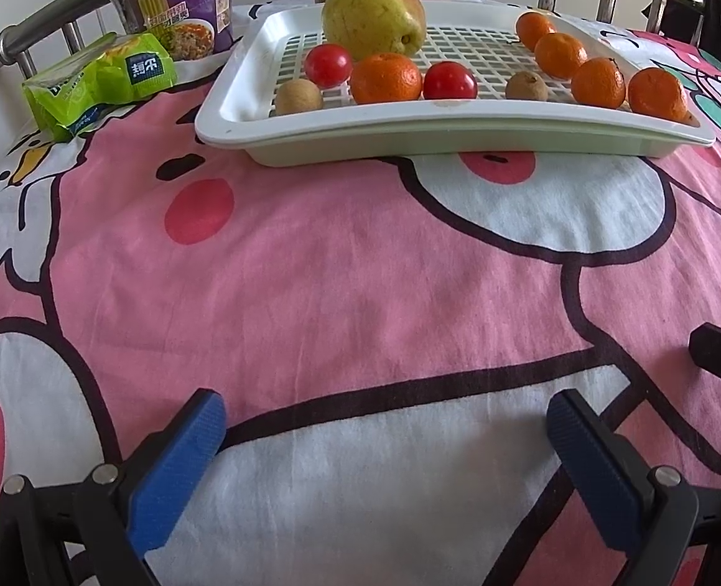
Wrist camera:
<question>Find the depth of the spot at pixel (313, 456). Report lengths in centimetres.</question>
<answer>It's roughly 10.4 centimetres from the lens.</answer>
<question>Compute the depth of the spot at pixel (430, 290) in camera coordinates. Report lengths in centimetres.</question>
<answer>It's 13.6 centimetres away.</answer>
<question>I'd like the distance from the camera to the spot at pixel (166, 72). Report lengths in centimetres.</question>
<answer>Its depth is about 23.6 centimetres.</answer>
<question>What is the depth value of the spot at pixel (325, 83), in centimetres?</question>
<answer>It's about 20.5 centimetres away.</answer>
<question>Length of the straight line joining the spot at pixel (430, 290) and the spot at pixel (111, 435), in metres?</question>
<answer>About 0.129 metres, straight-line.</answer>
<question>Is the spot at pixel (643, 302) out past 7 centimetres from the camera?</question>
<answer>yes</answer>
